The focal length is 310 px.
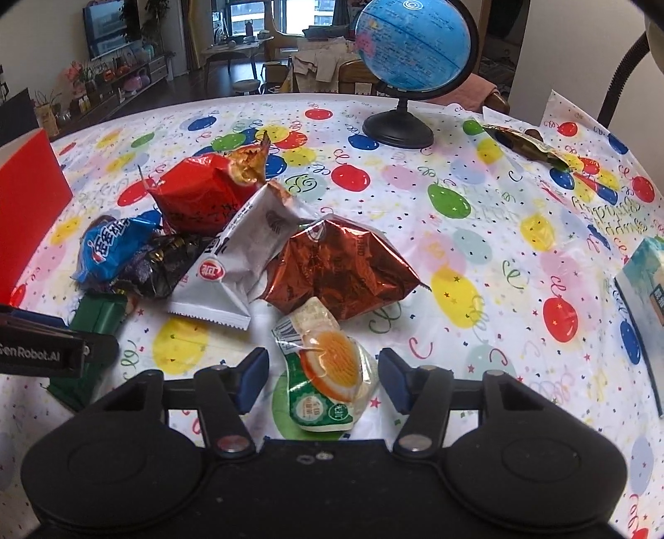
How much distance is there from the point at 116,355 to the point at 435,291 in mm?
219

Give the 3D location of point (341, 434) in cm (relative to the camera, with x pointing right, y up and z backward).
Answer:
(0.8, -8.0, -14.9)

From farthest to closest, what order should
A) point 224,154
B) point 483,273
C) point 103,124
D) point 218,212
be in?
point 103,124 > point 224,154 > point 483,273 > point 218,212

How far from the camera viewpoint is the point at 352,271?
0.163 metres

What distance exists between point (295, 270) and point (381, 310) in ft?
0.223

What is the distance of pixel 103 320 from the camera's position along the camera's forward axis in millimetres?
166

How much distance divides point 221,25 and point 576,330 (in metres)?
5.259

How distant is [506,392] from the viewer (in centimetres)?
7.7

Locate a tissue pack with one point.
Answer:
[643, 285]

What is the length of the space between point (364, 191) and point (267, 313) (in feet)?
0.504

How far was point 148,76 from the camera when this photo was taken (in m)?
2.705

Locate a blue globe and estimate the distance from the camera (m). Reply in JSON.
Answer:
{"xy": [412, 66], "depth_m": 0.257}

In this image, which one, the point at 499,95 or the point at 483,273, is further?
the point at 499,95

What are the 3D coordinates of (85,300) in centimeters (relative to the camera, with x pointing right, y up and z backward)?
(-17.7, -1.3, -17.7)

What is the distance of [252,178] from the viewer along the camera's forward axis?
19.4 centimetres

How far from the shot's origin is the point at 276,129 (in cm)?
37.0

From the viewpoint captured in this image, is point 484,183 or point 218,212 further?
point 484,183

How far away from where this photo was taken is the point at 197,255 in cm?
19.9

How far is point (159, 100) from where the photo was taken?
104.88 inches
